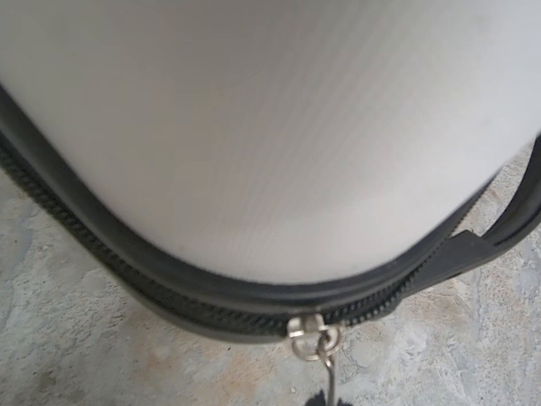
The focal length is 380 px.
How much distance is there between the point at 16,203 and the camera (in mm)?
198

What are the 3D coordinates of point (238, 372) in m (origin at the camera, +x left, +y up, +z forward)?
(0.013, -0.071, 0.178)

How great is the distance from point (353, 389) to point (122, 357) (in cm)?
10.4

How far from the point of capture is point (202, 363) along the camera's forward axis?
0.584 feet

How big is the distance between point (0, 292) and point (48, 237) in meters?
0.027

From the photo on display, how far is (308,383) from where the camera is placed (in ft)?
0.589

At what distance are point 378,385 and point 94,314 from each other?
0.439 feet

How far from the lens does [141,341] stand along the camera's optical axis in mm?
179

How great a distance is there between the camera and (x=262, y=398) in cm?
17.5

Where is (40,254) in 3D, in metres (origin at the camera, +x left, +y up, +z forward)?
(0.101, -0.021, 0.190)

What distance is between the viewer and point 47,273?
0.613 ft

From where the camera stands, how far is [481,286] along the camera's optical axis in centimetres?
21.1

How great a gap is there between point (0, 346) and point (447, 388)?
201 millimetres

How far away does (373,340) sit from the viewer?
191 millimetres
